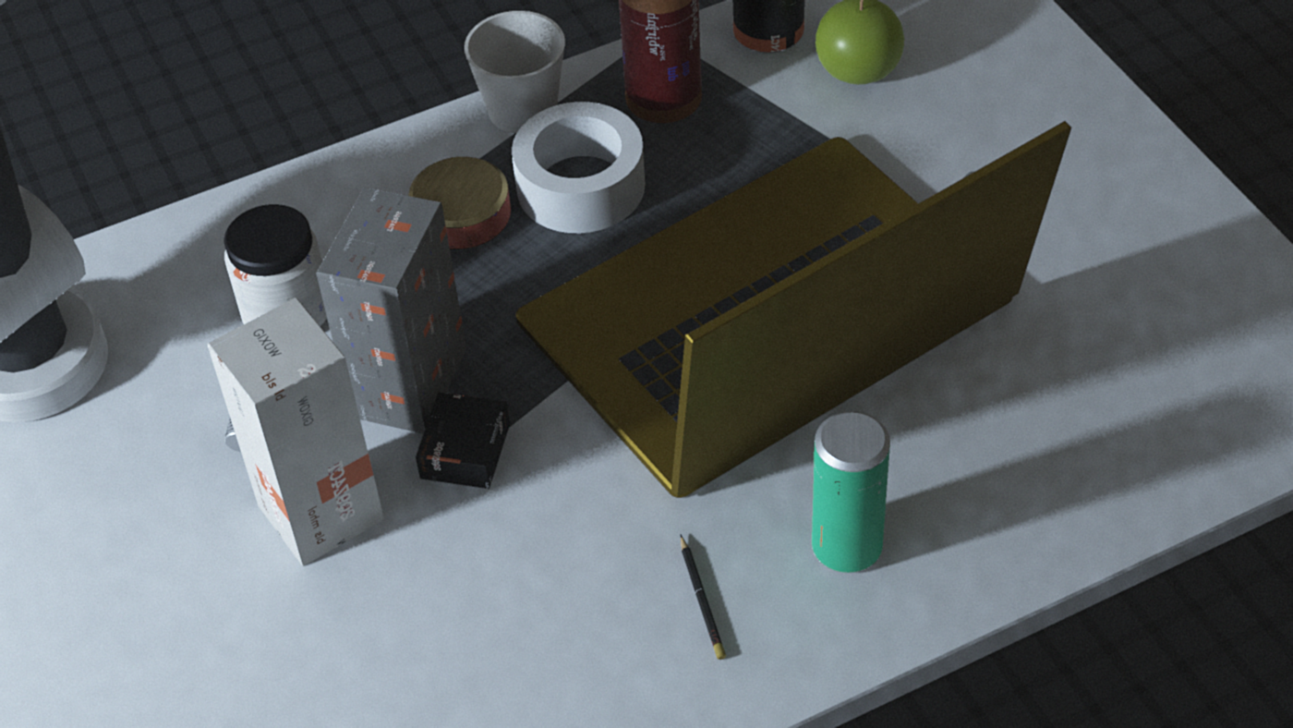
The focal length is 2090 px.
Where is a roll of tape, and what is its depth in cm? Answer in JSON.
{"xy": [584, 194], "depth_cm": 175.9}
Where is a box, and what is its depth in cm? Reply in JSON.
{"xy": [393, 307], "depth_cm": 154.5}
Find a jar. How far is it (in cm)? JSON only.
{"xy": [273, 261], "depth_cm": 165.7}
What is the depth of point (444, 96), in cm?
289.1
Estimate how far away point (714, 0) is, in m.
2.995
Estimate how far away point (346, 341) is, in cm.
159.6
